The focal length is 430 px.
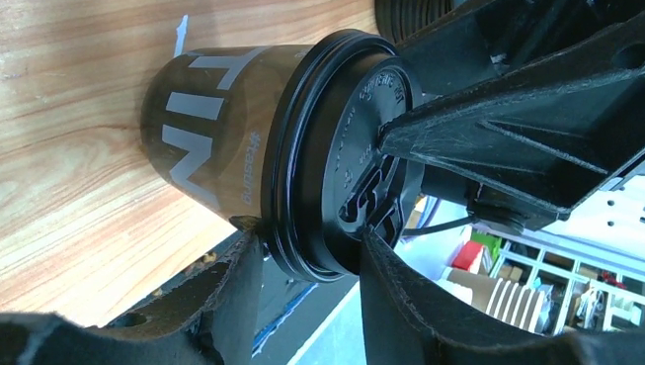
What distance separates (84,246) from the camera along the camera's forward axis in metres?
0.18

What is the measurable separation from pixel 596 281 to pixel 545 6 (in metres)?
4.18

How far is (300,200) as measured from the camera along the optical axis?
0.418 ft

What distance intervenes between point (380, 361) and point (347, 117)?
68 millimetres

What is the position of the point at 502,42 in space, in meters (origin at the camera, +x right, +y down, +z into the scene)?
(0.074, -0.058, 0.178)

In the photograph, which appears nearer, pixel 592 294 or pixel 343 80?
pixel 343 80

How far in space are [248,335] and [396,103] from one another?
0.10 metres

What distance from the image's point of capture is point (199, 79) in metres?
0.16

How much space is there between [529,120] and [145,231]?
0.17 metres

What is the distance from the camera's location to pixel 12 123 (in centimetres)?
14.3

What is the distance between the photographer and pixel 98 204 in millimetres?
177

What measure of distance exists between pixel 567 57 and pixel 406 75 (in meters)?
0.05

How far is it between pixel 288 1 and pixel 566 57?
0.518 feet

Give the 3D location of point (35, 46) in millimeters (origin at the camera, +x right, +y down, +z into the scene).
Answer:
(-98, -46, 142)

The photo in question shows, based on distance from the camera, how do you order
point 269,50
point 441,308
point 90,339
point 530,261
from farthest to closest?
1. point 530,261
2. point 269,50
3. point 441,308
4. point 90,339

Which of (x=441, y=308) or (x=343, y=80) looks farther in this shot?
(x=343, y=80)

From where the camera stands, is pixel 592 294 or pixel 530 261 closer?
pixel 592 294

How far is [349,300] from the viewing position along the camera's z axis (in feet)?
1.41

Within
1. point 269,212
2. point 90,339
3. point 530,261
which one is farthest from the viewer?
point 530,261

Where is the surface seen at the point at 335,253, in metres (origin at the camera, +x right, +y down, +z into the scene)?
(0.004, 0.023, 0.136)

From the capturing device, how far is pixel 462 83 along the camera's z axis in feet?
0.63

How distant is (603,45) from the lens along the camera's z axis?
0.13 meters

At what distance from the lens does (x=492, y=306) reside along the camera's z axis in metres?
0.69
